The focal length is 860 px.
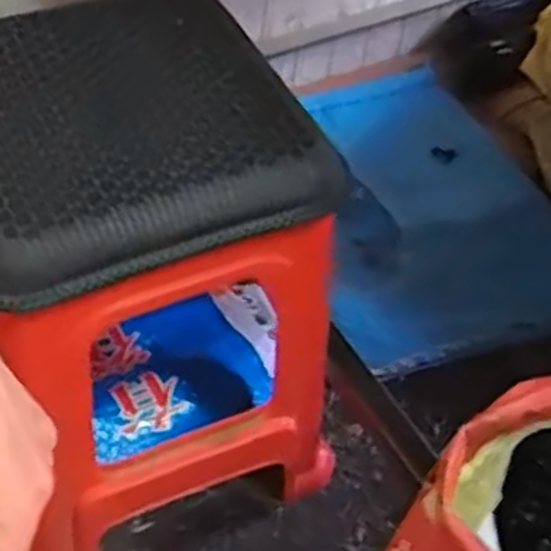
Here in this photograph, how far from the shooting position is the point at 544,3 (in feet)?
5.164

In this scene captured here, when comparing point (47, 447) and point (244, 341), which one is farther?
point (244, 341)

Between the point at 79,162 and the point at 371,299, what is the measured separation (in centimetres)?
70.1

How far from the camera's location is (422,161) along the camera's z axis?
1.502m

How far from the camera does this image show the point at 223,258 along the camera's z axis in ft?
2.238

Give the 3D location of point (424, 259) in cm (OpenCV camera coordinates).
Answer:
(22.7, -2.3, 133.6)

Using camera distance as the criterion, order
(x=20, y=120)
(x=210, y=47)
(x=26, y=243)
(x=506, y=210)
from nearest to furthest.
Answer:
(x=26, y=243), (x=20, y=120), (x=210, y=47), (x=506, y=210)

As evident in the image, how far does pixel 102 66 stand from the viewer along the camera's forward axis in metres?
0.731

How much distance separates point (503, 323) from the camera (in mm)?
1204

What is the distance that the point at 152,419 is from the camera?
1.039 m

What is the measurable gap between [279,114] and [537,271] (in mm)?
687

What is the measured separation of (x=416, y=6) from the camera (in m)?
1.522

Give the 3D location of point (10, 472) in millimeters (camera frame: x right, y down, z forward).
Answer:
(-117, 87, 373)

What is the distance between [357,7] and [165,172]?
906 mm

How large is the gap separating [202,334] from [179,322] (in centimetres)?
4.2

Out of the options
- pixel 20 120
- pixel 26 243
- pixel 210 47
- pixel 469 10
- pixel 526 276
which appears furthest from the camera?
pixel 469 10

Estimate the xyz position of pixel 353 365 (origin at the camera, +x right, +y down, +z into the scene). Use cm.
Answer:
(9.1, 10.7, 102.5)

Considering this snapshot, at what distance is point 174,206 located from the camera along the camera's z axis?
0.643 meters

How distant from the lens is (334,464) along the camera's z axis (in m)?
1.100

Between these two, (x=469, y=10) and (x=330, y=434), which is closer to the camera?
(x=330, y=434)

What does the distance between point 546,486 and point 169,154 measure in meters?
0.359

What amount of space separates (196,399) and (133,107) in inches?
18.21
